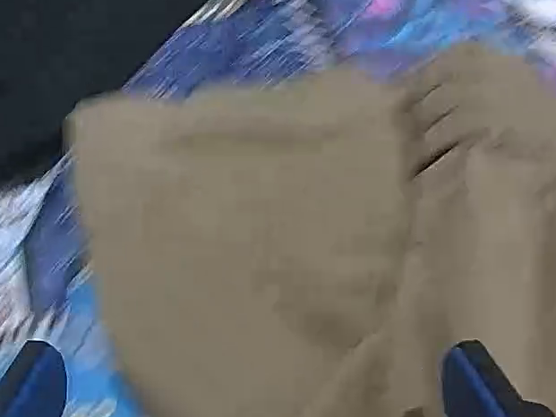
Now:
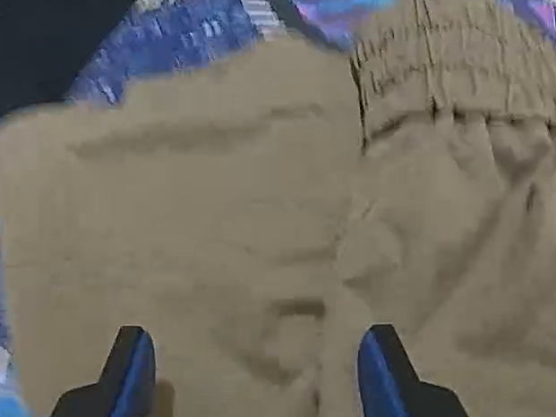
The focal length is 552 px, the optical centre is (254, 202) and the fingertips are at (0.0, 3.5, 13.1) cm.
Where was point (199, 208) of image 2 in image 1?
[268, 203]
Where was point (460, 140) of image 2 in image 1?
[500, 174]
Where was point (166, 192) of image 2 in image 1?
[237, 187]
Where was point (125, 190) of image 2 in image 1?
[201, 180]
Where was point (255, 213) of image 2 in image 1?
[317, 213]
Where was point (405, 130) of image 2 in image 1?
[453, 161]
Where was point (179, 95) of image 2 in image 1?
[249, 105]
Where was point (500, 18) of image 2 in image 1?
[533, 75]
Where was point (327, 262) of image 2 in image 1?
[379, 261]
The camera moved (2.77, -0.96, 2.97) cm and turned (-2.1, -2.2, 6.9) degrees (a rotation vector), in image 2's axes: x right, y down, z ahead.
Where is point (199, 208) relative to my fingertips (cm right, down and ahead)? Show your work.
In image 1: (268, 203)
Lens distortion: small
With the camera's turn undone = (268, 203) rotated by (2.1, 2.2, -6.9) degrees = (288, 180)
Disparity in x = 288 - 199 = 89 px
Pixels from centre = 288 - 254 = 34 px
Depth = (focal length * move right - pixels from centre * move ahead) / disparity = (552 * 2.77 - 34 * 2.97) / 89 = (1529.04 - 100.98) / 89 = 1428.06 / 89 = 16.0 cm
Right of the camera = (x - centre x) * depth / focal length = (199 - 254) * 16.0 / 552 = -1.6 cm
Down from the camera = (y - centre y) * depth / focal length = (208 - 202) * 16.0 / 552 = 0.2 cm
Offset = (right, down, depth) - fingertips = (-1.6, 0.2, 16.0) - (0.0, 3.5, 13.1) = (-1.6, -3.3, 2.9) cm
Is that point where the fingertips would close? no
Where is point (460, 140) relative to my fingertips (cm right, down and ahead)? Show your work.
In image 1: (500, 174)
Lens distortion: too large to triangulate
Estimated depth ~ 14.3 cm
Right of the camera ~ 5.7 cm
Down from the camera ~ -1.7 cm
Offset = (right, down, depth) - fingertips = (5.7, -1.7, 14.3) - (0.0, 3.5, 13.1) = (5.7, -5.2, 1.2) cm
Is that point where the fingertips would close? no
